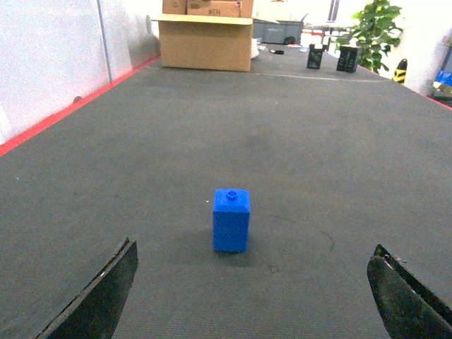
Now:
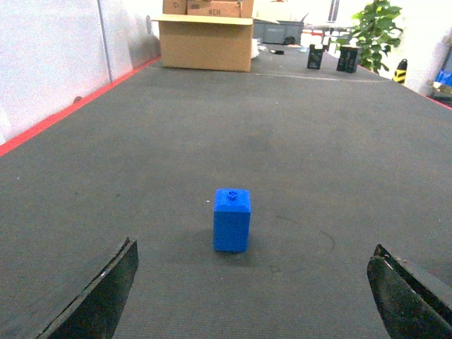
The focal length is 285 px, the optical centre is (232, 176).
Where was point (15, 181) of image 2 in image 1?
[15, 181]
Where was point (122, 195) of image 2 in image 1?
[121, 195]
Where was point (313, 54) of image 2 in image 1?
[313, 53]
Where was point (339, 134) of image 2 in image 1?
[339, 134]
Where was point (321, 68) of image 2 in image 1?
[321, 68]
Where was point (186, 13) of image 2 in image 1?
[185, 12]
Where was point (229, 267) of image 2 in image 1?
[228, 267]
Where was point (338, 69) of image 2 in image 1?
[338, 69]
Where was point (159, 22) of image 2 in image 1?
[159, 22]
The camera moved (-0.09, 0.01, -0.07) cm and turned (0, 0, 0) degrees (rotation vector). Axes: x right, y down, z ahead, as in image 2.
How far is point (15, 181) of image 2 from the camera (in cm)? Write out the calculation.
In image 1: (15, 181)
Lens distortion: small
With the camera's turn undone = (15, 181) rotated by (0, 0, 0) degrees = (15, 181)
Disparity in x = 15 - 15 = 0 px, too small to triangulate
Estimated depth ≈ 50.6 cm
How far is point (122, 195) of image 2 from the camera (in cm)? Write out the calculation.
In image 1: (121, 195)
Lens distortion: small
With the camera's turn undone = (121, 195) rotated by (0, 0, 0) degrees = (121, 195)
Disparity in x = 121 - 122 = -1 px, too small to triangulate
Estimated depth ≈ 47.8 cm
